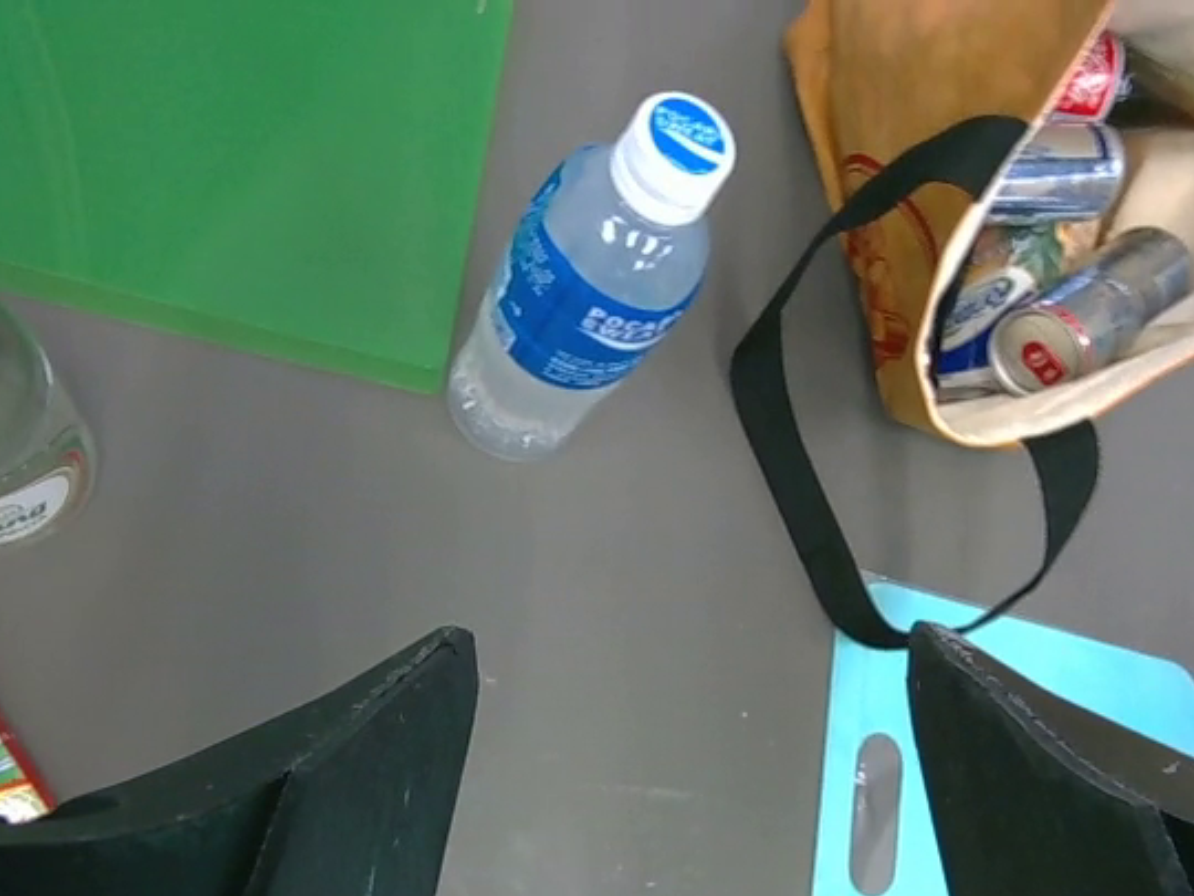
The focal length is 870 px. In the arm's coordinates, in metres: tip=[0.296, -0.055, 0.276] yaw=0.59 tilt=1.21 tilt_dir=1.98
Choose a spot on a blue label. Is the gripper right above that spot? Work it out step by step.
Blue label: pixel (567, 332)
Spot straight below the gripper: (433, 733)
Gap right in the picture ≈ 0.010 m
Gap up in the picture ≈ 0.125 m
Picture right, in the arm's axes = (cos(yaw), sin(yaw)) = (cos(0.59), sin(0.59)) = (0.831, 0.556)
Picture up, in the arm's axes = (-sin(yaw), cos(yaw)) = (-0.556, 0.831)
Move = gap right × picture right + gap up × picture up = 0.010 × (0.831, 0.556) + 0.125 × (-0.556, 0.831) = (-0.061, 0.109) m
Goal = tip + move = (0.296, -0.055) + (-0.061, 0.109) = (0.235, 0.054) m
Distance to move = √((-0.061)² + 0.109²) = 0.125 m
Lined up (within 0.02 m)? 0.125 ≥ 0.02, so no
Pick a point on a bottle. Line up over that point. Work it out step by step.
Bottle: pixel (606, 259)
Spot straight below the gripper: (433, 733)
Gap right in the picture ≈ 0.011 m
Gap up in the picture ≈ 0.131 m
Picture right, in the arm's axes = (cos(yaw), sin(yaw)) = (cos(0.59), sin(0.59)) = (0.831, 0.556)
Picture up, in the arm's axes = (-sin(yaw), cos(yaw)) = (-0.556, 0.831)
Move = gap right × picture right + gap up × picture up = 0.011 × (0.831, 0.556) + 0.131 × (-0.556, 0.831) = (-0.064, 0.115) m
Goal = tip + move = (0.296, -0.055) + (-0.064, 0.115) = (0.232, 0.060) m
Distance to move = √((-0.064)² + 0.115²) = 0.132 m
Lined up already (within 0.02 m)? 0.132 ≥ 0.02, so no
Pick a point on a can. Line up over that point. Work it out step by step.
Can: pixel (1082, 326)
Spot straight below the gripper: (433, 733)
Gap right in the picture ≈ 0.274 m
Gap up in the picture ≈ 0.198 m
Picture right, in the arm's axes = (cos(yaw), sin(yaw)) = (cos(0.59), sin(0.59)) = (0.831, 0.556)
Picture up, in the arm's axes = (-sin(yaw), cos(yaw)) = (-0.556, 0.831)
Move = gap right × picture right + gap up × picture up = 0.274 × (0.831, 0.556) + 0.198 × (-0.556, 0.831) = (0.118, 0.317) m
Goal = tip + move = (0.296, -0.055) + (0.118, 0.317) = (0.414, 0.262) m
Distance to move = √(0.118² + 0.317²) = 0.338 m
Lined up already (within 0.02 m)? 0.338 ≥ 0.02, so no
